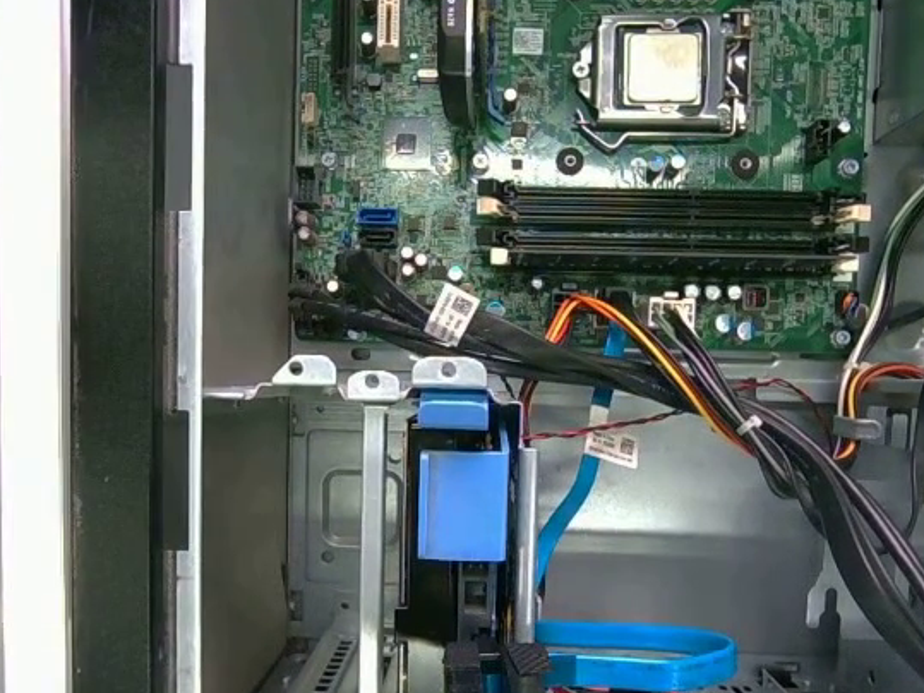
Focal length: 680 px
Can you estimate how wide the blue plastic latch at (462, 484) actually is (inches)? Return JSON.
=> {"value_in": 0.8}
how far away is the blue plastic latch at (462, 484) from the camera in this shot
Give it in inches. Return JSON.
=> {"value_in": 6.3}
